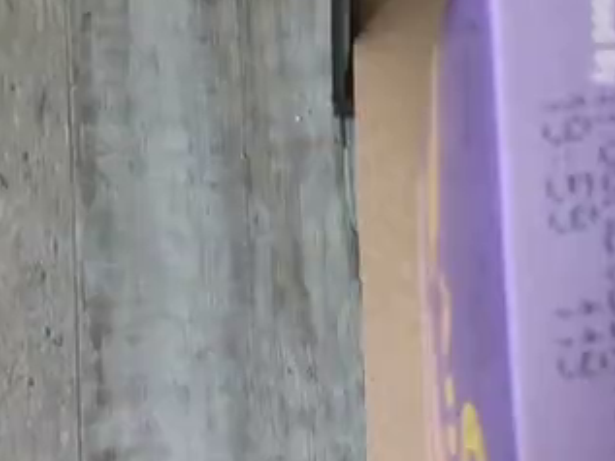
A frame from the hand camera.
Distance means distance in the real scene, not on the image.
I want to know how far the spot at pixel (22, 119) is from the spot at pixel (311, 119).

0.092 m

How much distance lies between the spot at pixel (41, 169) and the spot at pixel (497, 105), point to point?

0.294 m

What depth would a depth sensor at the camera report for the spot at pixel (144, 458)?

0.368 m

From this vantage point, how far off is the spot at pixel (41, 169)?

0.376 m

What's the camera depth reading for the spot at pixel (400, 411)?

0.298 m

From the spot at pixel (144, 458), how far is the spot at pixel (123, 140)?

0.101 m

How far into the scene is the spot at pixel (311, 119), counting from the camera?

0.376 m

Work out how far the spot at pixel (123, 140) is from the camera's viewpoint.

0.377 m

